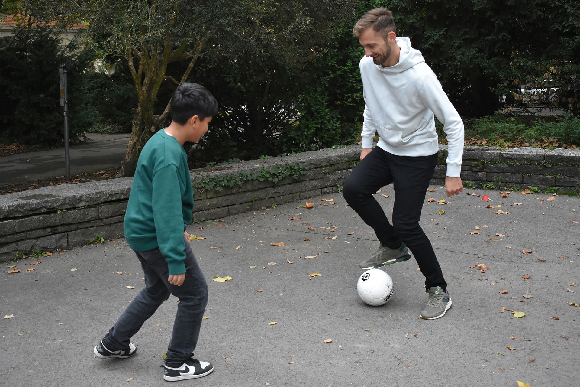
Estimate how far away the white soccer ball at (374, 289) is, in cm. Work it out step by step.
Endpoints: (374, 268), (374, 306)
True size ~ 27.8 cm
Size in pixels = 306 - 268 = 38 px
Focal length ~ 550 px
Distance = focal length * true size / size in pixels = 550 * 27.8 / 38 = 402.4 cm
